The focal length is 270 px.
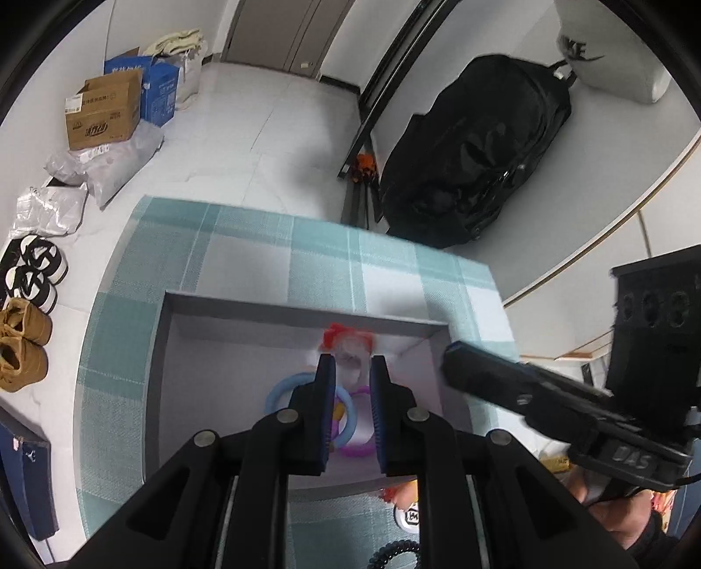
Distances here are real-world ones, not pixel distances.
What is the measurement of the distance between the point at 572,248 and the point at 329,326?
0.384 m

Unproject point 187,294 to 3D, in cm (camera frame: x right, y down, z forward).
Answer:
(-8.1, -0.2, 11.7)

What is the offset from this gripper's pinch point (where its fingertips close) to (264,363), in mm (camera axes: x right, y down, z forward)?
(-58, 10, 45)

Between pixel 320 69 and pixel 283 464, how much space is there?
8.073 feet

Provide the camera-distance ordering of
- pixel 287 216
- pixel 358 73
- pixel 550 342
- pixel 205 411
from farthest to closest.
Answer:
pixel 358 73 → pixel 550 342 → pixel 287 216 → pixel 205 411

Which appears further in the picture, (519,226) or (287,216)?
(519,226)

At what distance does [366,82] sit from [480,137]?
6.876 ft

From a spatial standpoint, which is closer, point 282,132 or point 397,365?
point 397,365

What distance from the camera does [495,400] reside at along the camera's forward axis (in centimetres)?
9.3

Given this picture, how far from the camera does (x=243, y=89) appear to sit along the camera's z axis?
3.923 ft

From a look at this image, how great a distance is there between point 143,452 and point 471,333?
30.3 centimetres

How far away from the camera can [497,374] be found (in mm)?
94

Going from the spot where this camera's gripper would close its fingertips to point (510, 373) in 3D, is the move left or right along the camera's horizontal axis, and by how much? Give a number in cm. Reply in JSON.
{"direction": "right", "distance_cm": 6.6}

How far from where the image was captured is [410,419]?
3.05 inches

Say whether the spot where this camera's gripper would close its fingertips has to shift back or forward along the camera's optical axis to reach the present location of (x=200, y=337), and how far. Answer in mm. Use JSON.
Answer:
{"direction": "forward", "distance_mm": 29}

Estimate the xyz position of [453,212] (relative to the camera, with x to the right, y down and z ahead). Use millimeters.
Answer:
(177, -147, 421)

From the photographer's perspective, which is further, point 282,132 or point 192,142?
point 282,132

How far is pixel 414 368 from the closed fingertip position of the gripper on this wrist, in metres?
0.095

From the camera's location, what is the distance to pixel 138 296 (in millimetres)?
155

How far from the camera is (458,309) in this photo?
0.946 feet

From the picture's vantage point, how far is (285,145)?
1030 millimetres

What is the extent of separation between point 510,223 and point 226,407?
510mm

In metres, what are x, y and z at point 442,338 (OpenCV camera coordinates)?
(0.066, 0.029, 0.183)

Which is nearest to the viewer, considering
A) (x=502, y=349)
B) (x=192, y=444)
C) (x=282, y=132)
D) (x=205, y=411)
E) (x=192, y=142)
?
(x=192, y=444)

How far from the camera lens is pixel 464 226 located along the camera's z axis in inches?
16.52

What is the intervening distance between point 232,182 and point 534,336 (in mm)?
1064

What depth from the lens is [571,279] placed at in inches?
14.13
